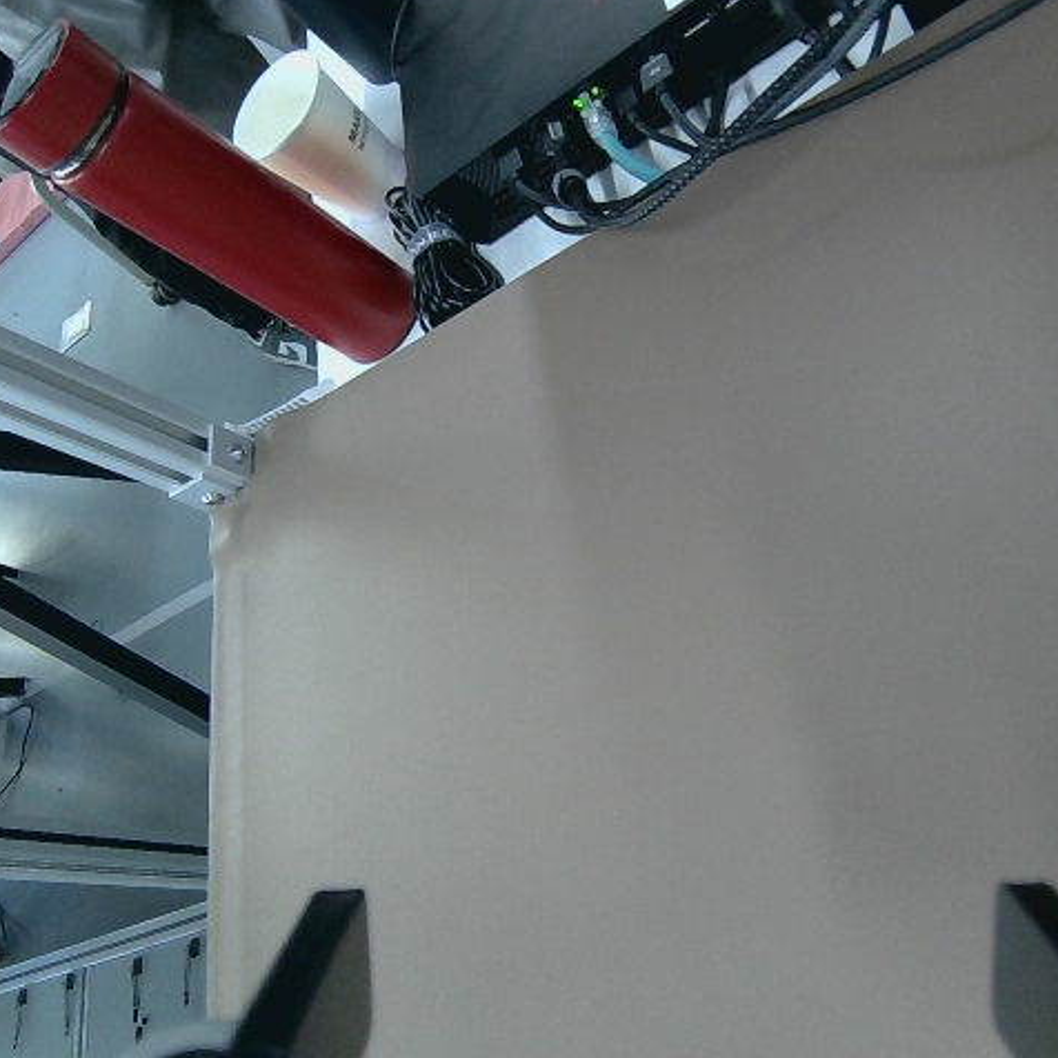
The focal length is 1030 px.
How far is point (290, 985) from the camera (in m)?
0.12
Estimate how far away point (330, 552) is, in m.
0.47
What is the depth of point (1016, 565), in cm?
29.7
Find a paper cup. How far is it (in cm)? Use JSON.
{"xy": [296, 125], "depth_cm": 57.0}
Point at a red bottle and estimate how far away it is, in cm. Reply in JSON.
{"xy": [85, 123], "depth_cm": 44.3}
